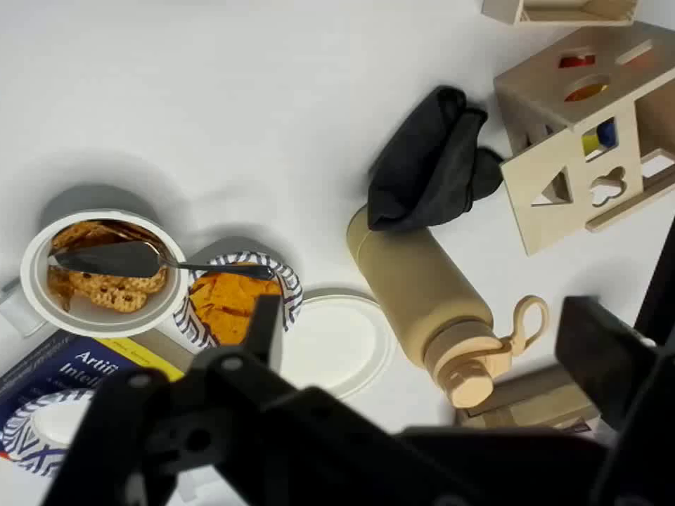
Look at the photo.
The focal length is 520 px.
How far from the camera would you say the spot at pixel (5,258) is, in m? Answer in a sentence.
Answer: The range from the camera to the spot at pixel (5,258) is 0.533 metres.
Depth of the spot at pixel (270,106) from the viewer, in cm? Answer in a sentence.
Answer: The spot at pixel (270,106) has a depth from the camera of 51.6 centimetres.
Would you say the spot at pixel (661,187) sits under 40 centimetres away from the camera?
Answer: no
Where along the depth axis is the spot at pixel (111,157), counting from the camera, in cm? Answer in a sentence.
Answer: The z-distance from the camera to the spot at pixel (111,157) is 50.3 centimetres.
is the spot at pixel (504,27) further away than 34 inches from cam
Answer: no
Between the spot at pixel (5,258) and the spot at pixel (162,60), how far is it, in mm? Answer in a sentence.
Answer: The distance separating the spot at pixel (162,60) and the spot at pixel (5,258) is roughly 270 millimetres.
